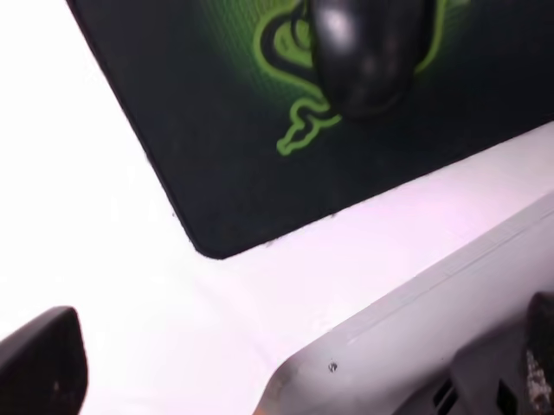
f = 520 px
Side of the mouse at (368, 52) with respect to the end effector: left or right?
For the mouse at (368, 52), it's right.
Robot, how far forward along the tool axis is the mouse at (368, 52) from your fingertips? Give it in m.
0.166 m ahead.
